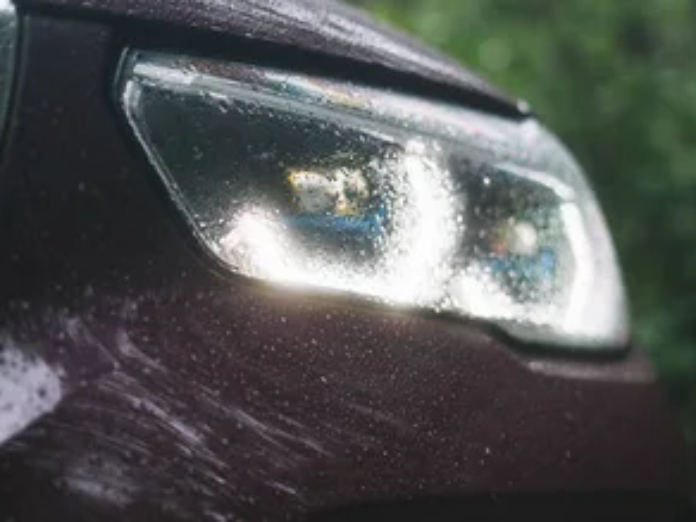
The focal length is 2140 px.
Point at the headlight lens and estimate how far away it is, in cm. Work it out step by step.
Position in the image: (382, 196)
Edges: (120, 96), (620, 282)
Apparent size = √((620 − 120)² + (282 − 96)²) = 533 px
Actual size ≈ 50.0 cm
Distance from the camera = focal length × actual size / apparent size = 2140 × 50.0 / 533 = 200.8 cm
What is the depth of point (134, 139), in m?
1.835
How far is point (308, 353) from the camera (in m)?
1.843
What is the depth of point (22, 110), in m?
1.776
